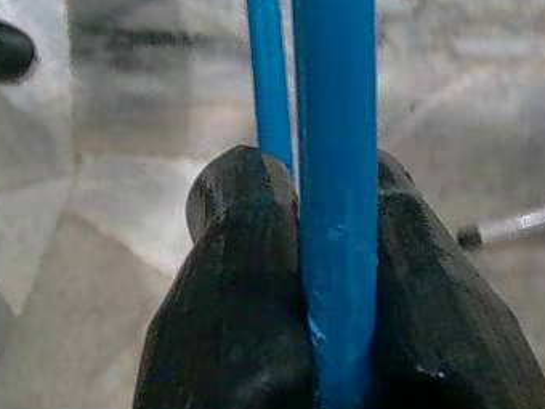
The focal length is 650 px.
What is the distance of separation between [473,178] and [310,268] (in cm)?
92.8

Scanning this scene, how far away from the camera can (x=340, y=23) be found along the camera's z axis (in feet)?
0.19

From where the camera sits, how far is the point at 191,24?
796 millimetres

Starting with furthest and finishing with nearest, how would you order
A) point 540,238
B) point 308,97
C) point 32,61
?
1. point 540,238
2. point 32,61
3. point 308,97

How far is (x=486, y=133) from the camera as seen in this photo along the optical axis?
940mm

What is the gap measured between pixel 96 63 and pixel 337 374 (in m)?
0.77

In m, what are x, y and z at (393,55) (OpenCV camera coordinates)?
(0.165, -0.204, 0.883)

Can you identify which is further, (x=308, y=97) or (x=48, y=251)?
(x=48, y=251)

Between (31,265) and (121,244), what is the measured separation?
4.35 inches

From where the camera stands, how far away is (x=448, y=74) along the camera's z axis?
910 millimetres

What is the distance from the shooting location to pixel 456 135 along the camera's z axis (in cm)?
92.8

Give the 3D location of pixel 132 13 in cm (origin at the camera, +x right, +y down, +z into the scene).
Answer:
(-17.0, -23.2, 77.5)

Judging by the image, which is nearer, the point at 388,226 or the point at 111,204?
the point at 388,226

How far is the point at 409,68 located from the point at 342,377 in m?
0.87

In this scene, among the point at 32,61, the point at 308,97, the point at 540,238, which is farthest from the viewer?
the point at 540,238

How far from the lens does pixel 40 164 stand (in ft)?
2.57

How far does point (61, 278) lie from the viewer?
0.82 metres

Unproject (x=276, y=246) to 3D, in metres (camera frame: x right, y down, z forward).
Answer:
(0.000, 0.004, 0.069)

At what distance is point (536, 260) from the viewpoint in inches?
39.07

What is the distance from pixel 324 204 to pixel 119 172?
2.534 ft

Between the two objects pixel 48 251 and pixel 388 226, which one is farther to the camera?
pixel 48 251

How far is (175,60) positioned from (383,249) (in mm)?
766

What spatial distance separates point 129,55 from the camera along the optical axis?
2.567ft
